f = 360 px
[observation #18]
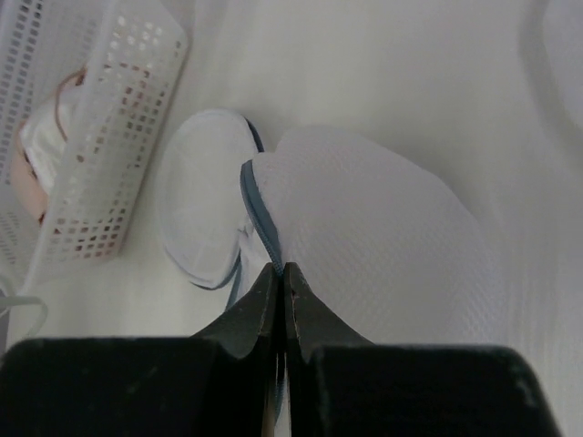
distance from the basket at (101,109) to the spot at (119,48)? About 0.060 metres
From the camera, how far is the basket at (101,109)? About 0.341 metres
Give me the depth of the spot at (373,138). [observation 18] About 0.259 metres
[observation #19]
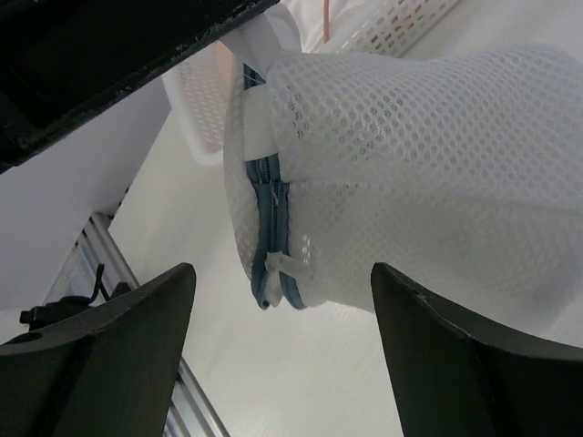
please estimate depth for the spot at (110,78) About 0.083 metres
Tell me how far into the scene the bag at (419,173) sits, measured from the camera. About 0.139 metres
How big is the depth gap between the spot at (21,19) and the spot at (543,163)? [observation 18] About 0.253 metres
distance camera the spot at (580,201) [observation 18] About 0.189 metres
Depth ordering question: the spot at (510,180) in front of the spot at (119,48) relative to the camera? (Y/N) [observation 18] Y
